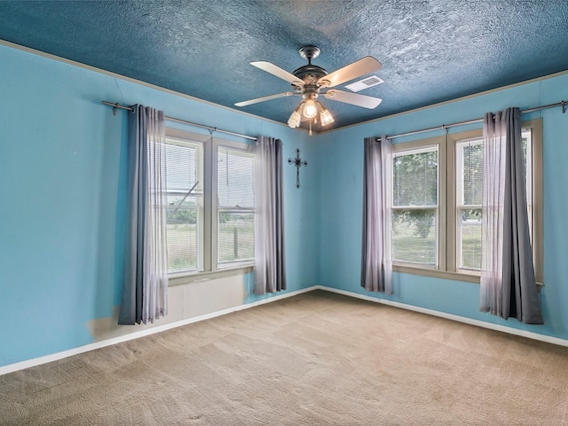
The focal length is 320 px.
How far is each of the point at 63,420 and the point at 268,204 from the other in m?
3.02

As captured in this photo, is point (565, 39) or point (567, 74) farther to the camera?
point (567, 74)

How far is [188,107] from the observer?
381cm

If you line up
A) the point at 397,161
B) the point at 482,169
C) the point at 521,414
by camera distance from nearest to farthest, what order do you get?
the point at 521,414 → the point at 482,169 → the point at 397,161

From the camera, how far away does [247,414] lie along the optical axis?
2.11m

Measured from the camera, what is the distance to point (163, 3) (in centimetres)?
216

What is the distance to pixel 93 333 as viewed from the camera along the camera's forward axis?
3.10m

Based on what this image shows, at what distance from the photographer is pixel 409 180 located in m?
4.28

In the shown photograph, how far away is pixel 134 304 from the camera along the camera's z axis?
3167mm

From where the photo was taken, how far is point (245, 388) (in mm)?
2408

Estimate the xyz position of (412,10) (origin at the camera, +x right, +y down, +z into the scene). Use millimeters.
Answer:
(886, -1392, 2141)

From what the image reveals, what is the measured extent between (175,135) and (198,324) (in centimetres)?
223

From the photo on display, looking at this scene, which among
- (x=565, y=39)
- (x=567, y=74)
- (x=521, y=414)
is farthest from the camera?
(x=567, y=74)

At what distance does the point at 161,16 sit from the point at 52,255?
2219mm

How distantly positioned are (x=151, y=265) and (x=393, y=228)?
3.15 metres

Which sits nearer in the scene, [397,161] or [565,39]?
[565,39]

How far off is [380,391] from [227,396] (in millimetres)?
1133

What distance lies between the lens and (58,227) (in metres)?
2.91

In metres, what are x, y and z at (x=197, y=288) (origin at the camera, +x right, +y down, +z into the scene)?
(-1.05, 0.92, 3.88)

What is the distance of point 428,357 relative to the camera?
285 centimetres

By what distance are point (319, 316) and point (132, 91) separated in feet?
11.0

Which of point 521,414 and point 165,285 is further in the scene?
point 165,285

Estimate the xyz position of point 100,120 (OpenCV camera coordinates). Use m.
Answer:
(-1.80, -0.91, 3.17)
